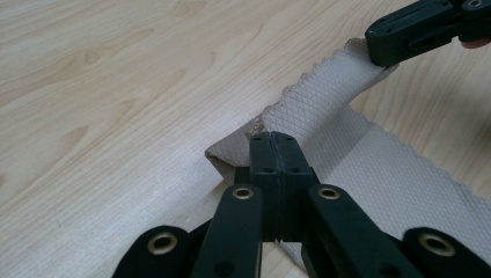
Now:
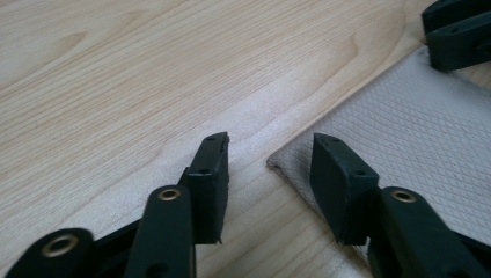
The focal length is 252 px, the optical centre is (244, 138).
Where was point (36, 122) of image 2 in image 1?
[58, 220]
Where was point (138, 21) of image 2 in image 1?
[132, 110]
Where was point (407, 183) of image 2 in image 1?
hidden
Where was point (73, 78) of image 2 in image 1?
[84, 172]
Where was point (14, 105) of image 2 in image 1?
[34, 207]
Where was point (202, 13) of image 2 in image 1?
[187, 97]
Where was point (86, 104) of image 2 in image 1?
[100, 197]
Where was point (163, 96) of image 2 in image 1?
[167, 181]
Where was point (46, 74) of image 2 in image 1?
[58, 172]
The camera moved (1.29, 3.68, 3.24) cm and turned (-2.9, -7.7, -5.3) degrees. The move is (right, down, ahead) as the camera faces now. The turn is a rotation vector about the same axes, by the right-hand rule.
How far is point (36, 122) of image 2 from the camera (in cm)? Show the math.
Same point in image 1: (58, 220)
Lens distortion: small
Corrected for the turn = (58, 220) rotated by (2.9, 7.7, 5.3) degrees = (102, 186)
Disparity in x = 102 - 36 = 66 px
Pixels from centre = 102 - 244 = -142 px
Depth = (focal length × move right - pixels from centre × move ahead) / disparity = (252 × 1.29 - (-142) × 3.24) / 66 = (325.08 - (-460.08)) / 66 = 785.16 / 66 = 11.9 cm
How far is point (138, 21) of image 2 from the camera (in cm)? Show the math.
Same point in image 1: (132, 110)
Lens distortion: small
Corrected for the turn = (132, 110) rotated by (2.9, 7.7, 5.3) degrees = (173, 90)
Disparity in y = 90 - 21 = 69 px
Pixels from centre = 90 - 138 = -48 px
Depth = (focal length × move down - pixels from centre × move ahead) / disparity = (252 × 3.68 - (-48) × 3.24) / 69 = (927.36 - (-155.52)) / 69 = 1082.88 / 69 = 15.7 cm
